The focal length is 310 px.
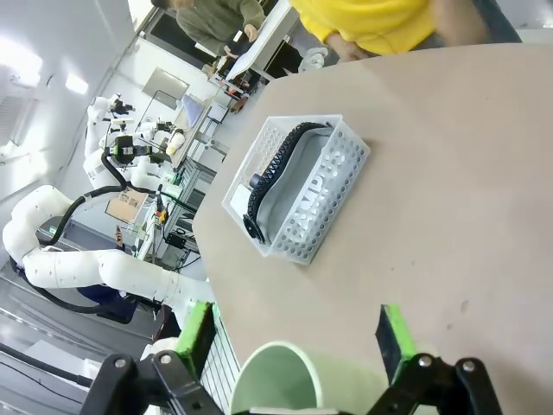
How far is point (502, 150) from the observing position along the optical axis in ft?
0.818

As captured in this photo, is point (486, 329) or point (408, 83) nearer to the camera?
point (486, 329)

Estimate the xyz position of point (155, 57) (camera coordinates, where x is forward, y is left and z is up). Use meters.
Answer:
(4.502, 2.021, 2.625)

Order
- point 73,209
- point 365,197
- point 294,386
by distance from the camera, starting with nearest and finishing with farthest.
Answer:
1. point 294,386
2. point 365,197
3. point 73,209

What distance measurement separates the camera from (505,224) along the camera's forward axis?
22.4 cm

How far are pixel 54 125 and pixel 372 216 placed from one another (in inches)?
158.63

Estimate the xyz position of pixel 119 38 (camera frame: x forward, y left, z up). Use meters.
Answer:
(3.667, 2.308, 2.584)

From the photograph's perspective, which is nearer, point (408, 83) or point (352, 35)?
point (408, 83)

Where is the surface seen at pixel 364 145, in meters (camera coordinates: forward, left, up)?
(0.419, -0.122, 0.096)

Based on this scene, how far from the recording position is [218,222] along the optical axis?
33.54 inches

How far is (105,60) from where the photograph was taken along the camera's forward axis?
3673 millimetres

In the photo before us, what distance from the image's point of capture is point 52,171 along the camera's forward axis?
362.3 cm

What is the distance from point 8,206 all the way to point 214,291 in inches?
131.92

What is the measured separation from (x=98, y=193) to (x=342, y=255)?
2.794ft

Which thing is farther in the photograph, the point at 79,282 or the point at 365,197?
the point at 79,282

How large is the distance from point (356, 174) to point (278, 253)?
0.156 metres

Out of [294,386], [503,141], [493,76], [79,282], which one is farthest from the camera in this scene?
[79,282]

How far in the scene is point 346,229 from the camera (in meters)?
0.410

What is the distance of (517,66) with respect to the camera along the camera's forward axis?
0.253 metres

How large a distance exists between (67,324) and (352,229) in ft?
13.311

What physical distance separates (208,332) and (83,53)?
3963mm

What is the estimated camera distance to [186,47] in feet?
15.113

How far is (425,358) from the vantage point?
0.092 metres
